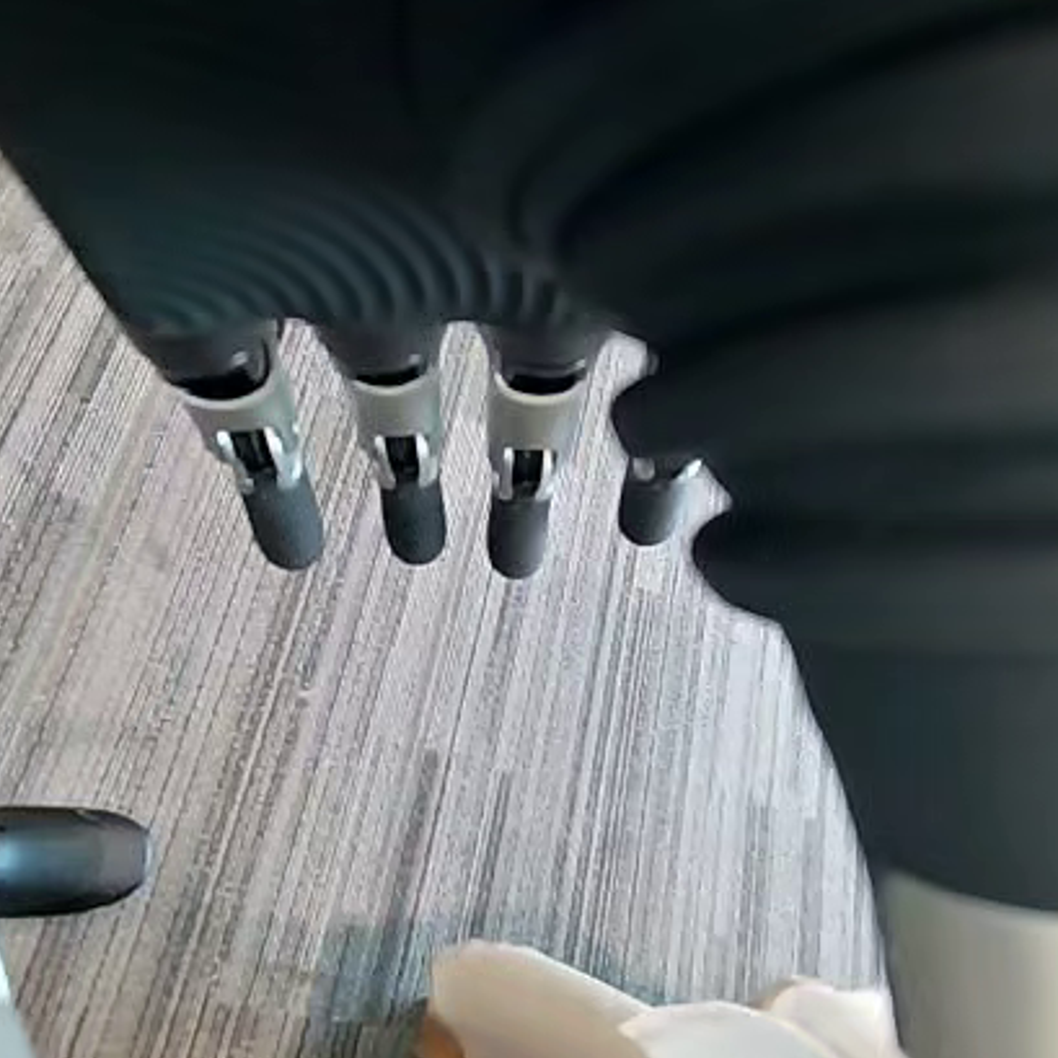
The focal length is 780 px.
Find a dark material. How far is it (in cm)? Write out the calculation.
Position in the image: (37, 860)
Opposite edges: (42, 808), (42, 914)
Size in the image = 914 − 808 = 106 px
True size ≈ 6.5 cm
Distance from the camera = focal length × true size ÷ size in the image = 780 × 6.5 ÷ 106 = 47.8 cm
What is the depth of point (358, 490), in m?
0.670
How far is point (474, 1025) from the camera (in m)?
0.457
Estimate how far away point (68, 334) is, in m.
0.582
